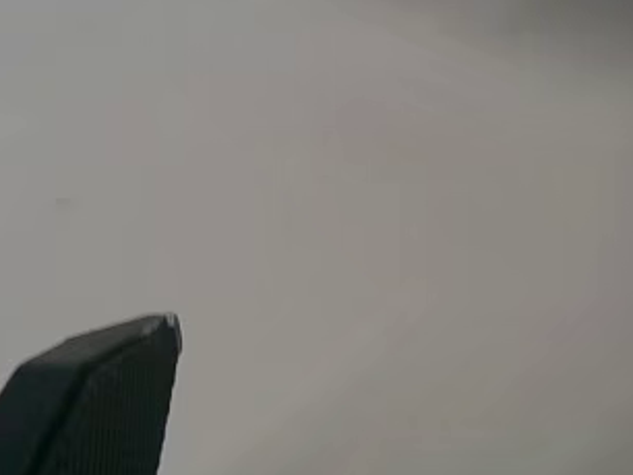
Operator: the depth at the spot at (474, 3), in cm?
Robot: 27.7 centimetres
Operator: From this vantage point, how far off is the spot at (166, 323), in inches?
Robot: 4.0 inches
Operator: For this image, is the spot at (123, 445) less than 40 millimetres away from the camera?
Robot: no
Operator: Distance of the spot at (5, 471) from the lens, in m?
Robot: 0.065 metres
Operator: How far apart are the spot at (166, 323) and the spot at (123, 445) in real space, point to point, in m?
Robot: 0.022 metres
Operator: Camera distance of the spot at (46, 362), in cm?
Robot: 7.9 centimetres
